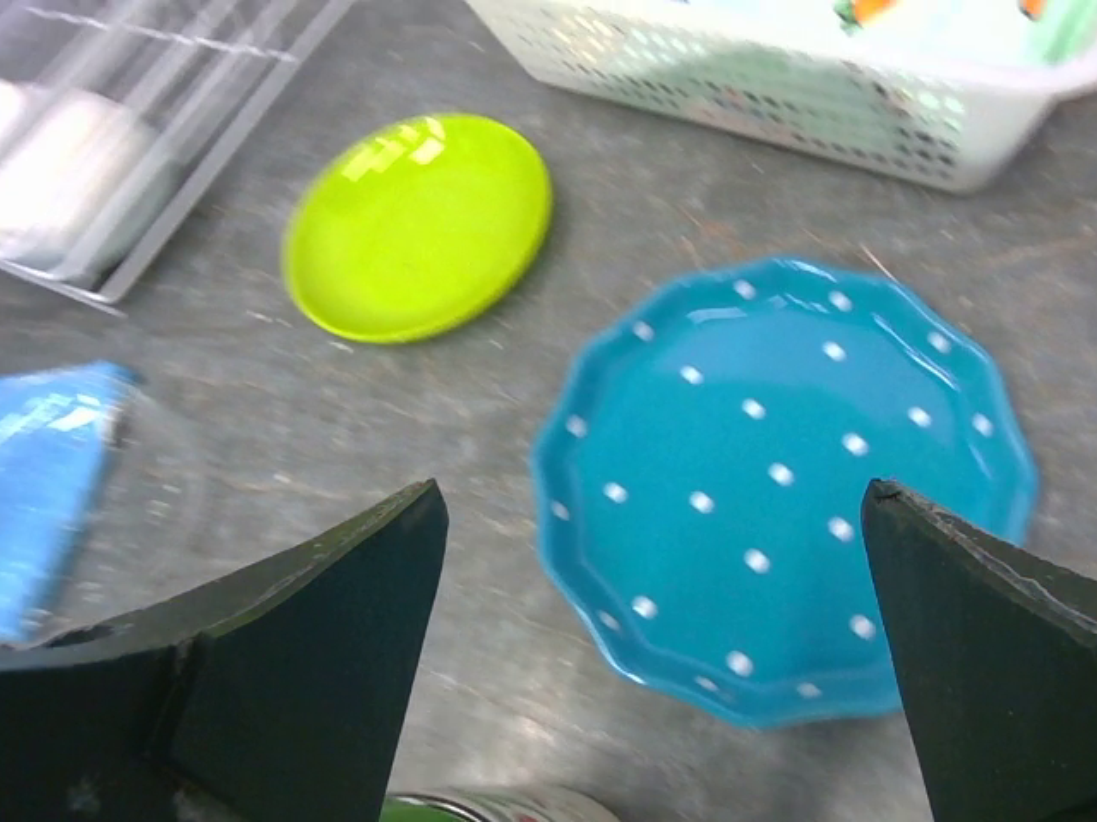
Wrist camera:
Edge to edge, how wide is the lime-green plate at (419, 223)? (in cm)
15.1 centimeters
Compare the lime-green plate at (419, 223) with the blue dotted plate at (782, 386): which one is closer to the camera?
the blue dotted plate
So how far away from us is the blue cloth in this picture? (in cm)
38.9 centimeters
